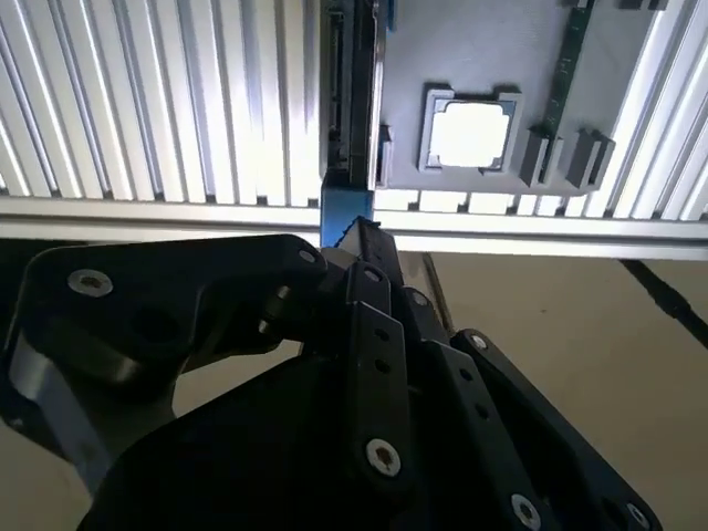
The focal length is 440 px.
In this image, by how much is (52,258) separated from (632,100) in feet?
1.149

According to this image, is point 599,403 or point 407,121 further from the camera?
point 599,403

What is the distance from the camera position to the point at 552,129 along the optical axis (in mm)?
288

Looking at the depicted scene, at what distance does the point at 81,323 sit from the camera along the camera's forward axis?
6.6cm

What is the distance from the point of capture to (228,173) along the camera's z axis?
33.3 cm

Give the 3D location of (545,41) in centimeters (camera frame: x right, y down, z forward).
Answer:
(12.2, -14.0, 27.3)

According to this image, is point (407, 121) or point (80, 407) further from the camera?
point (407, 121)

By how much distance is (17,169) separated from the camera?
13.18 inches

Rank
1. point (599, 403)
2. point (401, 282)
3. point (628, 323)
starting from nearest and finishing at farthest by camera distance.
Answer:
point (401, 282) → point (628, 323) → point (599, 403)

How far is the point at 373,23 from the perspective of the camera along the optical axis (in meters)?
0.143

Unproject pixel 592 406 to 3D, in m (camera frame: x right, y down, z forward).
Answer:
(0.887, 0.529, 1.602)

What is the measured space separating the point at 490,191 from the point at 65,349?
312 millimetres

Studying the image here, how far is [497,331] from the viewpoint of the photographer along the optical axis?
1.421 metres

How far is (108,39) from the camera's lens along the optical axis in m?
0.284

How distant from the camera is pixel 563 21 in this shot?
0.266 meters

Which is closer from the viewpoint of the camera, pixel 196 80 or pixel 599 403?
pixel 196 80

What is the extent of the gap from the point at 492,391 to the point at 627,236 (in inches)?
13.12

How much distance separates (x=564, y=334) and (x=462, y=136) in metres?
1.322

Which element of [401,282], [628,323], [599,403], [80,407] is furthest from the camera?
[599,403]

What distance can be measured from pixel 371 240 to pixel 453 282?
121.8 centimetres

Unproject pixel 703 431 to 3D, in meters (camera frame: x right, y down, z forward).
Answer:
(1.347, 0.648, 1.664)

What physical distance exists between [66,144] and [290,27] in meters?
0.192

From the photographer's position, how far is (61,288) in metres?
0.070
